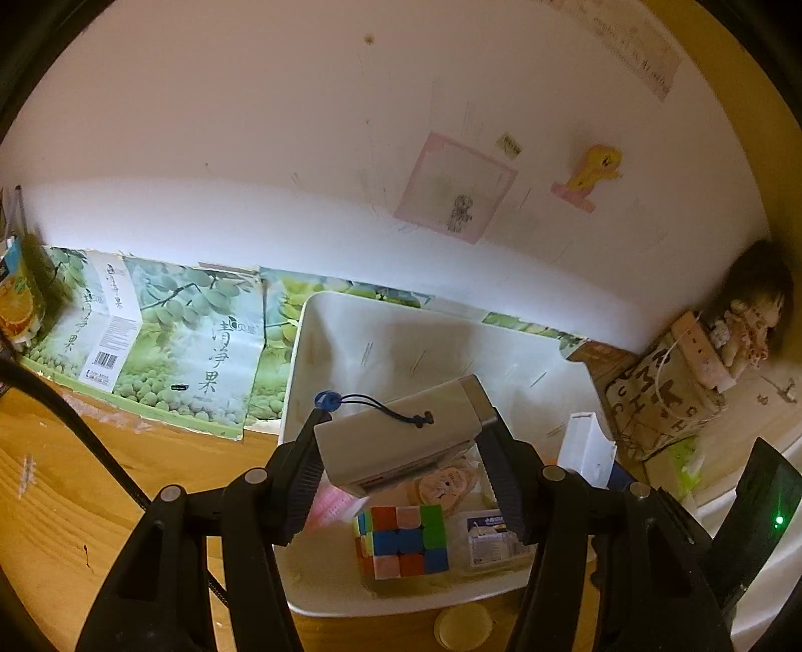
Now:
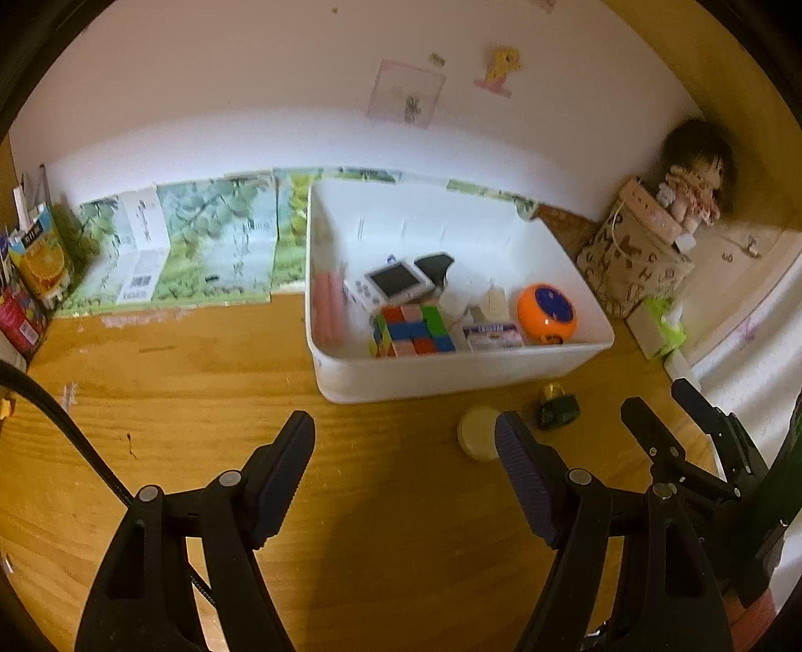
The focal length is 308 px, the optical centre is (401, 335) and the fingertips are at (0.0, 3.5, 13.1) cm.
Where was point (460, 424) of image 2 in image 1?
[441, 616]
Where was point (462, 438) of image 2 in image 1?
[439, 633]
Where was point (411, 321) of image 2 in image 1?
[405, 528]
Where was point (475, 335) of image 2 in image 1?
[480, 529]
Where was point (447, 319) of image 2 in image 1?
[450, 500]
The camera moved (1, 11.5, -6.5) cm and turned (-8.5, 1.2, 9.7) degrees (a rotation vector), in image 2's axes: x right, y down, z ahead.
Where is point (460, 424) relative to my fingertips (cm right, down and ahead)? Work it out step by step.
Match in image 1: (441, 616)
Lens distortion: too large to triangulate
Estimated depth ~ 26.6 cm
Right of the camera ~ 5.3 cm
Down from the camera ~ 8.0 cm
From the fingertips = (right, down, depth) - fingertips = (5.3, 8.0, 26.6) - (0.0, 3.5, 13.1) = (5.3, 4.5, 13.5) cm
Between the fingers? no
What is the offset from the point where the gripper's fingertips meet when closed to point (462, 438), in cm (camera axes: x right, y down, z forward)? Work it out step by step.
Match in image 1: (439, 633)
Lens distortion: too large to triangulate
Estimated depth ~ 25.7 cm
Right of the camera ~ 5.3 cm
Down from the camera ~ 9.1 cm
From the fingertips = (right, down, depth) - fingertips = (5.3, 9.1, 25.7) - (0.0, 3.5, 13.1) = (5.3, 5.6, 12.6) cm
Between the fingers? no
